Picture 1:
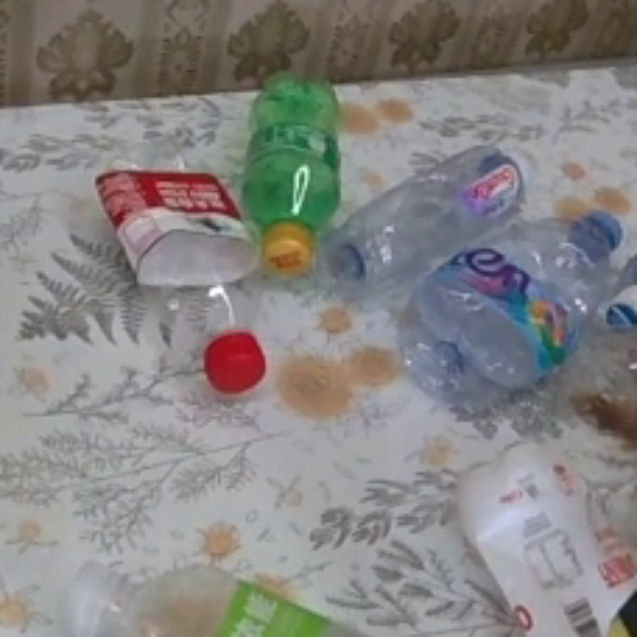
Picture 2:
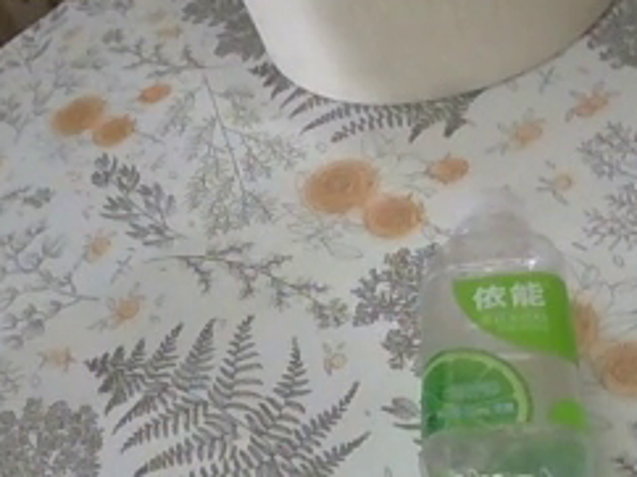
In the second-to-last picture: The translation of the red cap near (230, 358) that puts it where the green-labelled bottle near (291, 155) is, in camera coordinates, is 3.1 cm to the right, 12.1 cm up and 9.9 cm forward.
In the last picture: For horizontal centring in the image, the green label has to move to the left.
